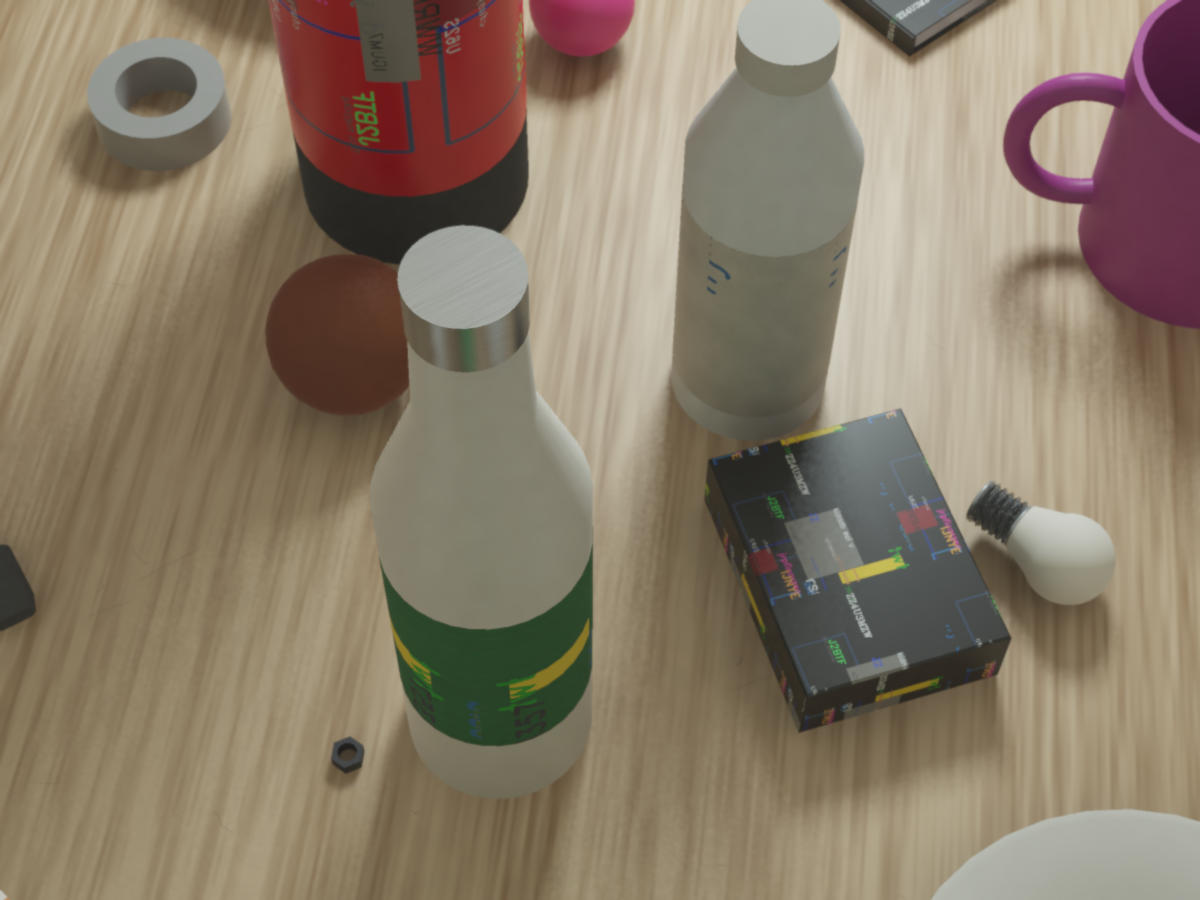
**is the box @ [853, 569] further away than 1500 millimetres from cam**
nope

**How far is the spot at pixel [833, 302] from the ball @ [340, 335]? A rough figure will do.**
166 millimetres

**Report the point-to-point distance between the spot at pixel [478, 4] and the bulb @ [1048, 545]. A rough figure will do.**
259 millimetres

